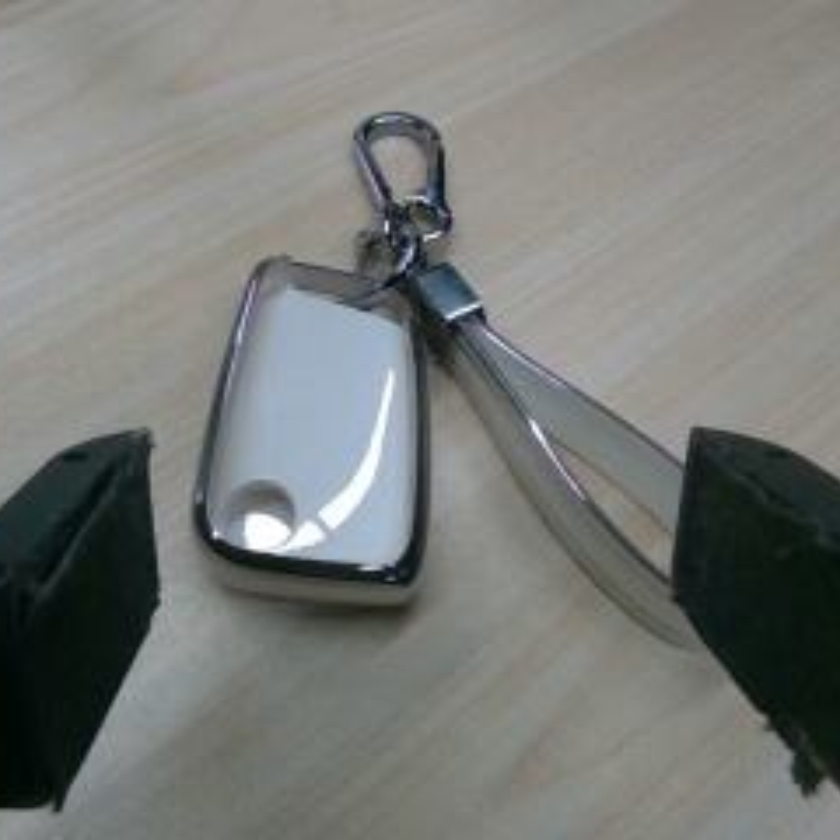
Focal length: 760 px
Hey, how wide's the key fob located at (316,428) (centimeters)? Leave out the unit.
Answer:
4.0
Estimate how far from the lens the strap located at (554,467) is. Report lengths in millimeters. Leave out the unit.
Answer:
137
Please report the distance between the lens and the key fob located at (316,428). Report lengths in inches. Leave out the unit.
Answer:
5.5
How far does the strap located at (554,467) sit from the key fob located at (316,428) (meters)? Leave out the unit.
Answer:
0.044
